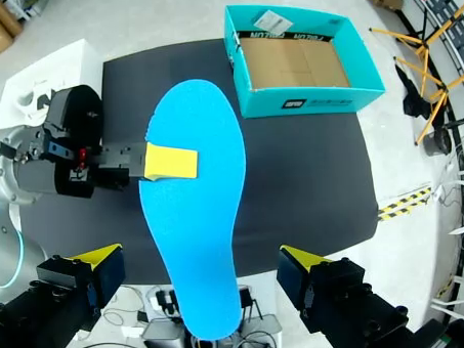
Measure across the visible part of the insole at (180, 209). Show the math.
Actual size ≈ 7.5 cm
Opposite edges: (143, 208), (237, 211)
Size in pixels = √((237 − 143)² + (211 − 208)²) = 94 px
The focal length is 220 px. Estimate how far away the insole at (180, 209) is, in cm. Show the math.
Distance = focal length × actual size ÷ size in pixels = 220 × 7.5 ÷ 94 = 17.6 cm
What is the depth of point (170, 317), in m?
1.072
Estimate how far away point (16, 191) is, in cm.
17.3
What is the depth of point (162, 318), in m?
1.085
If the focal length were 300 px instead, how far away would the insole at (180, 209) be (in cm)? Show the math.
Distance = focal length × actual size ÷ size in pixels = 300 × 7.5 ÷ 94 = 23.9 cm
